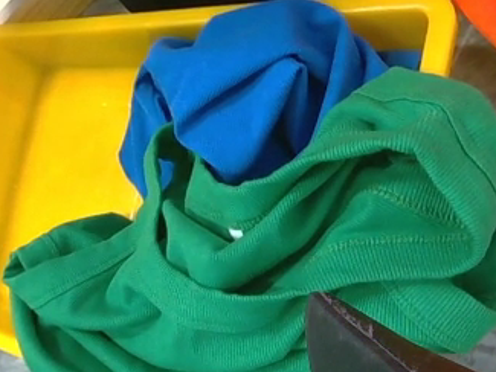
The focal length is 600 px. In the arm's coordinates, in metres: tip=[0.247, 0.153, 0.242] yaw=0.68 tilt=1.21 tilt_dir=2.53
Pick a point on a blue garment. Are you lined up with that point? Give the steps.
Blue garment: at (246, 90)
Going straight down, the gripper lands at: (401, 345)
Offset right in the image ~ -0.043 m
Offset up in the image ~ 0.130 m
Image right, in the arm's axes = (cos(yaw), sin(yaw)) = (cos(0.68), sin(0.68)) = (0.778, 0.629)
Image up, in the arm's axes = (-sin(yaw), cos(yaw)) = (-0.629, 0.778)
Move = offset right * image right + offset up * image up = -0.043 * (0.778, 0.629) + 0.130 * (-0.629, 0.778) = (-0.115, 0.074) m
Target = tip + move = (0.247, 0.153) + (-0.115, 0.074) = (0.132, 0.227) m
Length of the move = sqrt((-0.115)**2 + 0.074**2) = 0.137 m
Lined up (within 0.02 m)? 0.137 >= 0.02, so no
